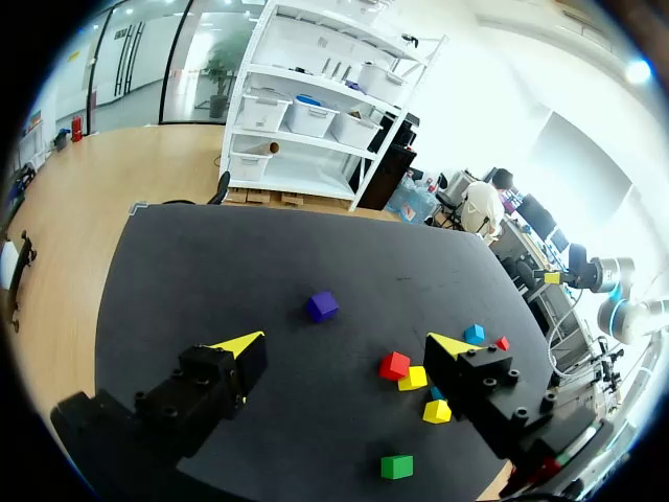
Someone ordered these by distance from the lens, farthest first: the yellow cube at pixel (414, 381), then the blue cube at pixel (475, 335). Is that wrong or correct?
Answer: Wrong
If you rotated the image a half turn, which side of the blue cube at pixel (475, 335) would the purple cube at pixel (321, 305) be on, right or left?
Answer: Right
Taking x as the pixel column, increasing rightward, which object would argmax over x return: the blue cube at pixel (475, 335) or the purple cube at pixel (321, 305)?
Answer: The blue cube
